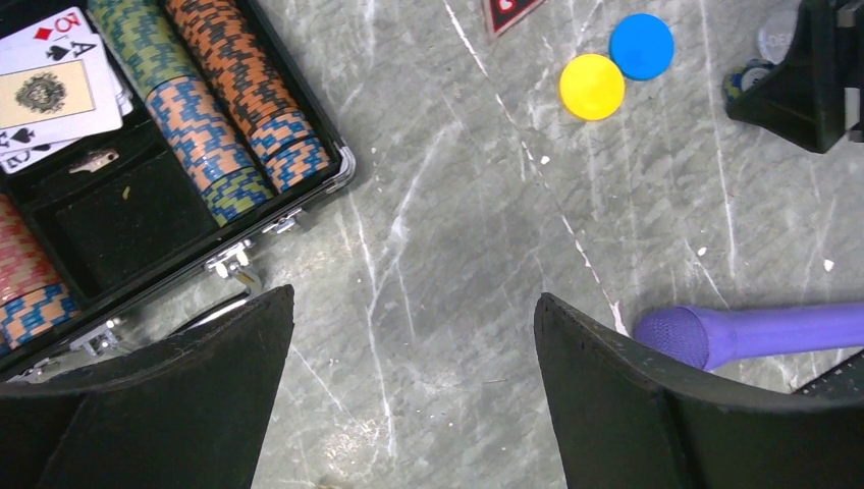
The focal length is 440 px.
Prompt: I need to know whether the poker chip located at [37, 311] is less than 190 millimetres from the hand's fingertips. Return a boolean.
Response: false

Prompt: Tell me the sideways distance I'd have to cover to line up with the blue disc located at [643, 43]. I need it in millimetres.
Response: 165 millimetres right to line up with the blue disc located at [643, 43].

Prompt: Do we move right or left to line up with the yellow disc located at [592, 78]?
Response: Hmm, right.

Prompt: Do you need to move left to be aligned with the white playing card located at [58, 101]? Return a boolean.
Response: true

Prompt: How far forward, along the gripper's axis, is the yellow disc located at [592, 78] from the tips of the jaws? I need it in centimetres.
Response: 22.6 centimetres in the pointing direction.

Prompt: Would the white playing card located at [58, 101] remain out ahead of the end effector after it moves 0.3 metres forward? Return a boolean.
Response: false

